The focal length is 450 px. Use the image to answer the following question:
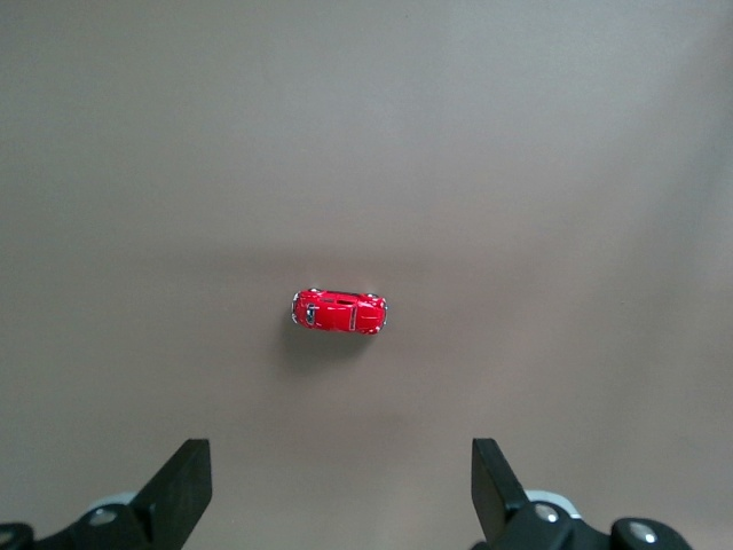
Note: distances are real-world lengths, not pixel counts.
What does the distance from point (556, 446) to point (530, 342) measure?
0.162m

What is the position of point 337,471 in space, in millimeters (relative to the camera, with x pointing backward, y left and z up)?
(-599, 44, -259)

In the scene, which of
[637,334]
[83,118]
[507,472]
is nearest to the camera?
[507,472]

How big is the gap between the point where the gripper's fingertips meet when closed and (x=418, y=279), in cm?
38.9

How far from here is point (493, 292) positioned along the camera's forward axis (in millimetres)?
550

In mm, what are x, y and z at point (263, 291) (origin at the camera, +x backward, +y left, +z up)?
(-535, 128, -14)

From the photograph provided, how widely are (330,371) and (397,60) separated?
37.4cm

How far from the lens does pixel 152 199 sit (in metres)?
0.501

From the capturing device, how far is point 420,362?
568 mm

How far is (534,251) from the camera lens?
540mm

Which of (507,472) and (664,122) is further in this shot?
(664,122)

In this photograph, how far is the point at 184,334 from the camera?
0.542 m

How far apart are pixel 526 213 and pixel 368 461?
0.381 metres

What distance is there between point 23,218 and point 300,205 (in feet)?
1.028

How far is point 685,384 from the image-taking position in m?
0.595

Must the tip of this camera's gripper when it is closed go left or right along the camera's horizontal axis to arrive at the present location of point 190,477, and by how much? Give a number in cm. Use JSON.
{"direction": "left", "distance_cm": 4.5}

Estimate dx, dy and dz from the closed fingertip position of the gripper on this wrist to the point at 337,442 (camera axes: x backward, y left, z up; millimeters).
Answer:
(-424, 33, -154)

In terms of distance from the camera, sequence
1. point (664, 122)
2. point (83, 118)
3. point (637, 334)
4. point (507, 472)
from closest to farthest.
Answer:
point (507, 472)
point (83, 118)
point (664, 122)
point (637, 334)

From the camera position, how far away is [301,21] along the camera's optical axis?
1.525 feet

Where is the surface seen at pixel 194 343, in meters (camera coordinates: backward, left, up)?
(-0.545, 0.217, -0.078)

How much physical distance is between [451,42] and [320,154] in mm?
186

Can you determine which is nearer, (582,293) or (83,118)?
(83,118)

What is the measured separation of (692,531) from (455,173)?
64.1cm

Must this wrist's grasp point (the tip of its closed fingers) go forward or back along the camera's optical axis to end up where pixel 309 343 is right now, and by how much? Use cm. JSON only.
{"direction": "forward", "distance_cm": 39.0}

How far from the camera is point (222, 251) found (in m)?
0.520

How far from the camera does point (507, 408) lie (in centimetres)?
59.0

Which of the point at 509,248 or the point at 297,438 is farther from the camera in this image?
the point at 297,438
